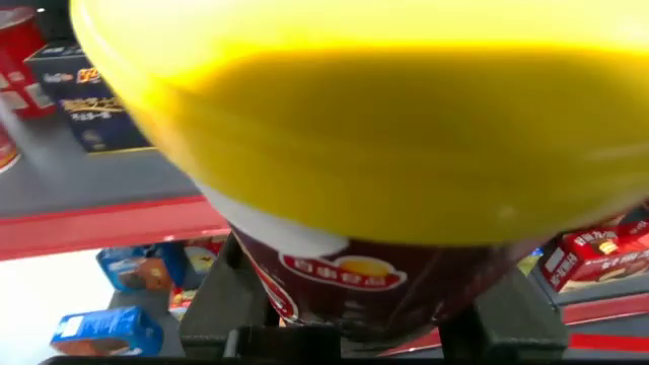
how much further back is the point at column 146, row 341 compared to the point at column 49, row 200
Options: 431 mm | 748 mm | 249 mm

249 mm

How far off is the point at column 627, row 290 from whoever took this picture?
Options: 638 mm | 347 mm

638 mm

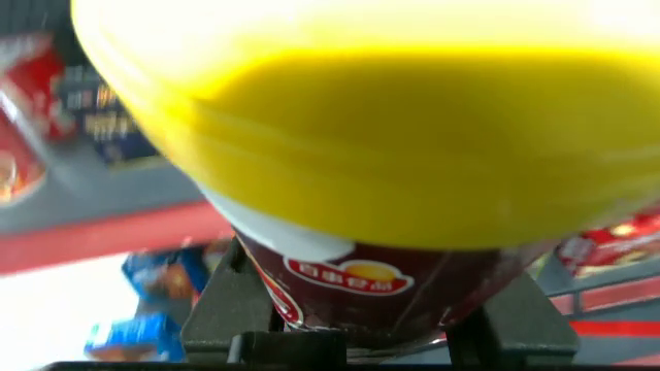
How far off is the point at column 586, row 284 from whoever took this picture?
Options: 307 mm | 646 mm | 146 mm | 1358 mm

646 mm

